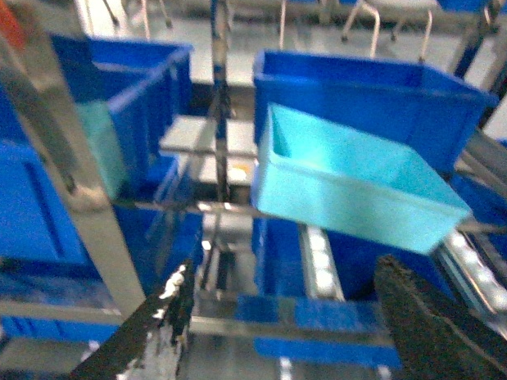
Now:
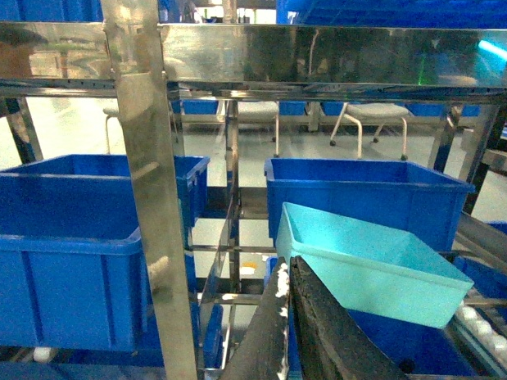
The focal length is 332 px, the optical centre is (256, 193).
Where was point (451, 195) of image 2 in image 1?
[468, 106]
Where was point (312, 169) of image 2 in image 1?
[312, 67]
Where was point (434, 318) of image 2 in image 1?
[420, 244]
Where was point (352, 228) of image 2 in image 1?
[346, 140]
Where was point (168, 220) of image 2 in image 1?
[64, 124]
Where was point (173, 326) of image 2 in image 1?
[105, 250]
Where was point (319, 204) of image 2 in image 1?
[311, 108]
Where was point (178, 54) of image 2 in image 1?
out of view
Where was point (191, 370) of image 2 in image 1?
[136, 290]
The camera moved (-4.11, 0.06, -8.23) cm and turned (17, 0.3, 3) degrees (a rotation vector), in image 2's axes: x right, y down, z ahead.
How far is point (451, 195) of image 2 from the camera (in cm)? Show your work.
Match in image 1: (468, 106)
Lens distortion: small
With the camera's turn undone = (468, 106) rotated by (-17, -0.3, -3) degrees = (456, 196)
Parallax in x = 456 - 451 = 5 px, too small to triangulate
Depth by eye ≈ 75.2 cm
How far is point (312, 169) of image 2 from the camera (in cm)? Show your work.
Match in image 1: (312, 67)
Lens distortion: small
With the camera's turn undone = (312, 67) rotated by (-17, -0.3, -3) degrees = (303, 169)
Parallax in x = 303 - 312 = -9 px, too small to triangulate
Depth by eye ≈ 106.7 cm
